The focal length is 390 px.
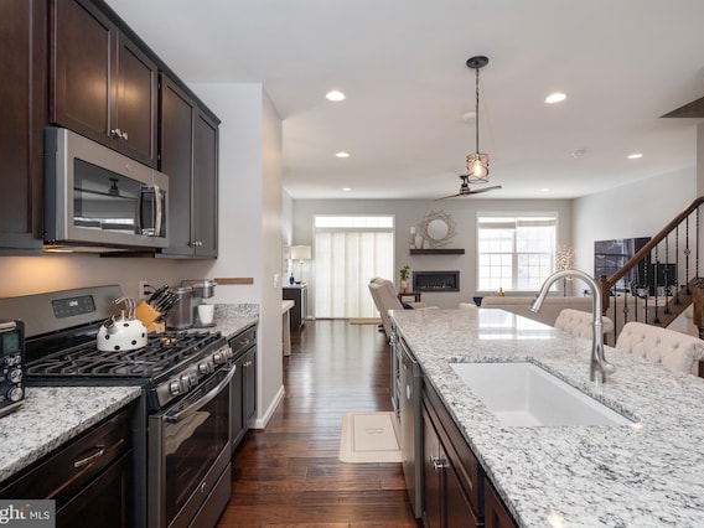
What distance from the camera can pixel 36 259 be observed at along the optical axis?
5.84ft

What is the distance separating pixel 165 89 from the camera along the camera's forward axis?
223 centimetres

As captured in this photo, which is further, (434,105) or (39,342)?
(434,105)

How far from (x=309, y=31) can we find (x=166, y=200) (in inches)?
50.6

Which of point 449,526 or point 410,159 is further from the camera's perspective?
point 410,159

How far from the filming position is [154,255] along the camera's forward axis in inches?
86.1

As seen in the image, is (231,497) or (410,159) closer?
(231,497)

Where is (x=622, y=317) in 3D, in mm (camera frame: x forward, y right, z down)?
(4539, 3276, 652)

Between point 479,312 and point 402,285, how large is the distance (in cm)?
480

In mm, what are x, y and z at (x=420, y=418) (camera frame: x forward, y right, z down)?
(1689, 305, 681)

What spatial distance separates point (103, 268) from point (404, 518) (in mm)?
2118

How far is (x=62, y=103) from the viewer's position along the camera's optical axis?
1.46 m

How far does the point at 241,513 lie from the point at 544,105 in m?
3.79

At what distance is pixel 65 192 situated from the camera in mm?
1410

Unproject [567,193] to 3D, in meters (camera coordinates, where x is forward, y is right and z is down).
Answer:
(7.76, 4.42, -1.44)

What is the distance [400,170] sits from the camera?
5.84 meters

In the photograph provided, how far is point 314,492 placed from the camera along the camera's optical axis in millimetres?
2177

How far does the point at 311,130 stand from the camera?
13.4 ft

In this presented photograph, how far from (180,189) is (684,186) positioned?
22.1ft

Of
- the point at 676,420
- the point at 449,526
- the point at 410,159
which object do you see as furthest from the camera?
the point at 410,159

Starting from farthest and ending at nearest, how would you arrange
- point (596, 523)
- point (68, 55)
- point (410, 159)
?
1. point (410, 159)
2. point (68, 55)
3. point (596, 523)

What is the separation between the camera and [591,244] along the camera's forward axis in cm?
759

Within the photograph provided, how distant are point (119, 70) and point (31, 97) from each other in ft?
2.00
